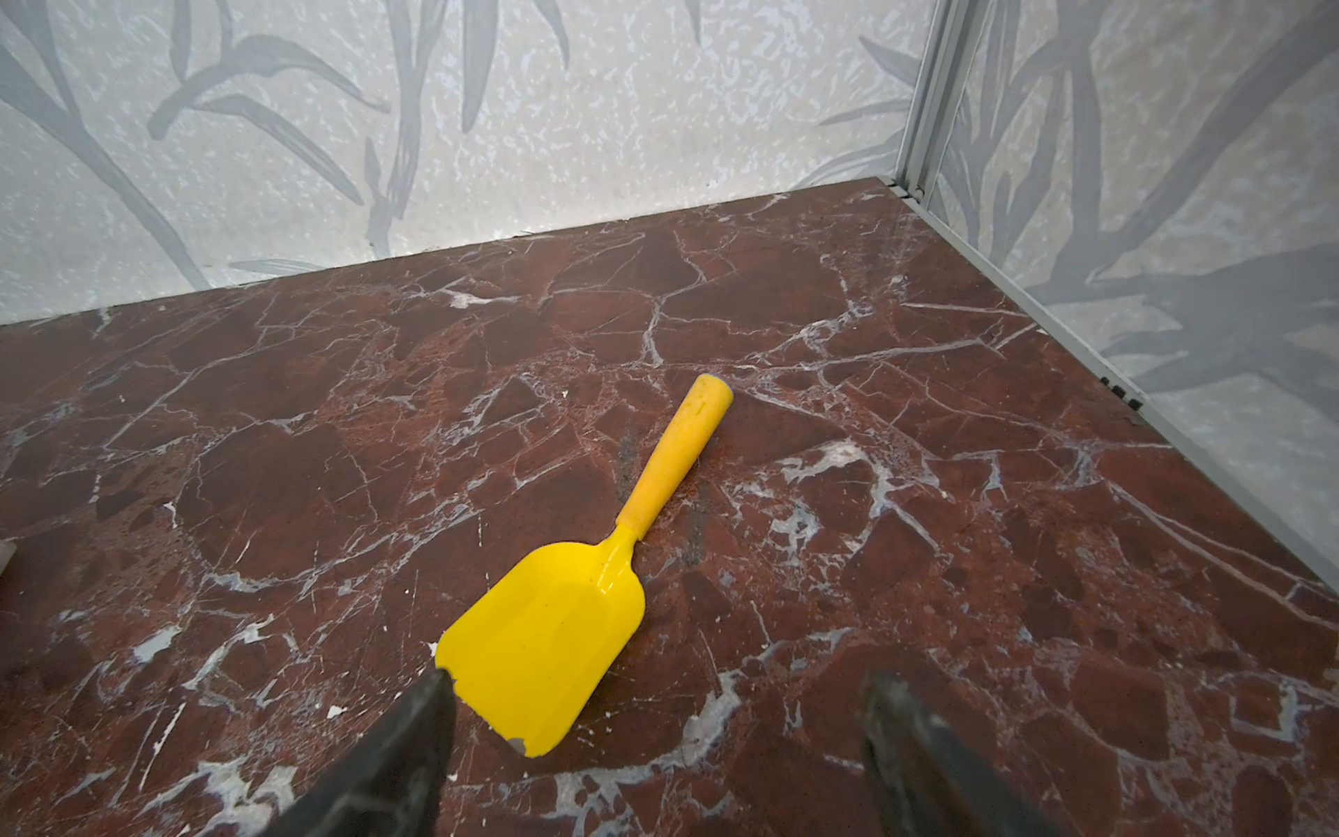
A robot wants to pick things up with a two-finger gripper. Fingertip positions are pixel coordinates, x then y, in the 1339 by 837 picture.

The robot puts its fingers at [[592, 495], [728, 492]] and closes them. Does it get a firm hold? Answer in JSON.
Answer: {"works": true}

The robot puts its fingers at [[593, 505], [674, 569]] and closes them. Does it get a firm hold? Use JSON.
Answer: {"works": true}

